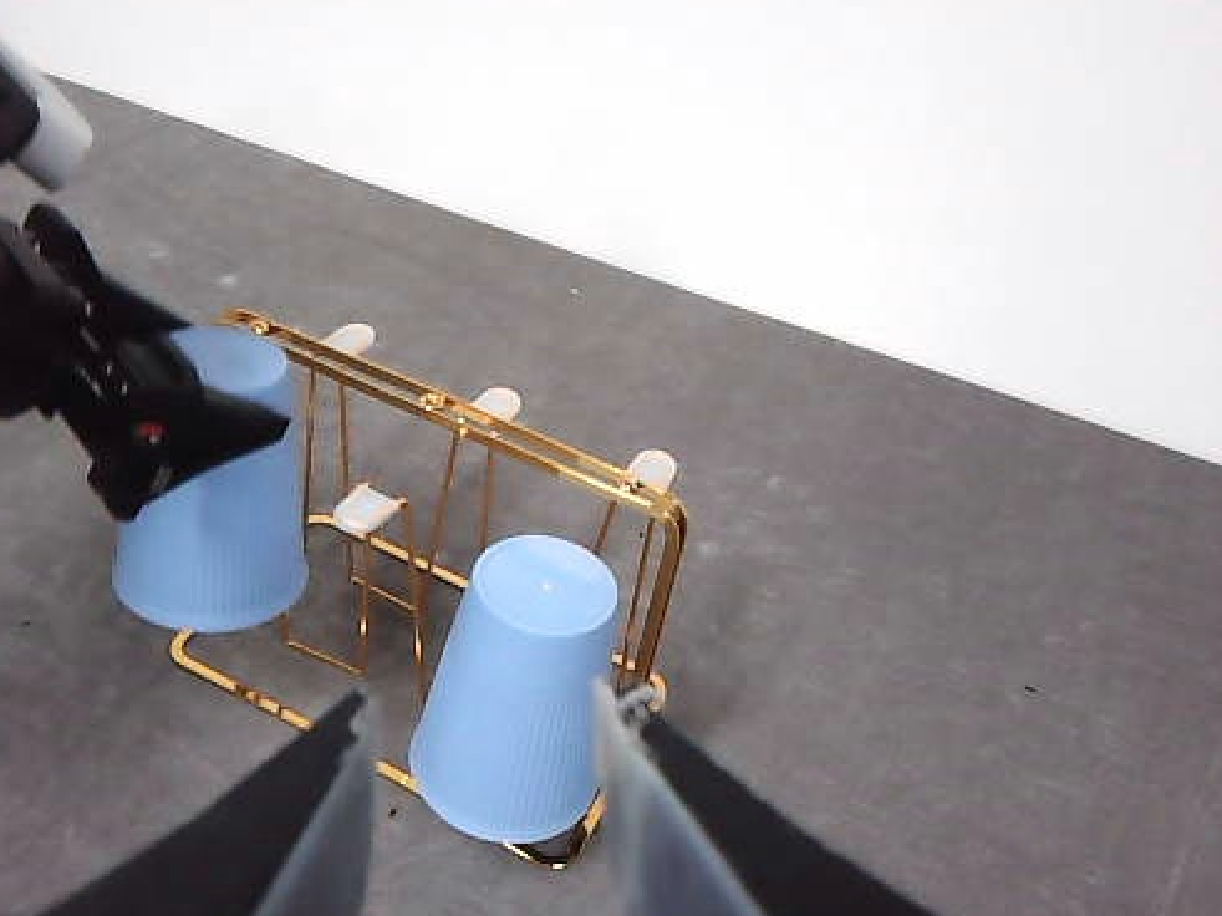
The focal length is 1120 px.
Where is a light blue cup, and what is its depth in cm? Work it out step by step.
Position in the image: (501, 747)
Edge pixels: (494, 840), (530, 536)
Size in the image = sqrt((530 - 494)**2 + (840 - 536)**2) = 306 px
Actual size ~ 12.5 cm
Depth = focal length * actual size / size in the image = 1120 * 12.5 / 306 = 45.8 cm
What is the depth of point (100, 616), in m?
0.57
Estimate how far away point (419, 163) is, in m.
0.90
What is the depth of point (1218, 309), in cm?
70.8
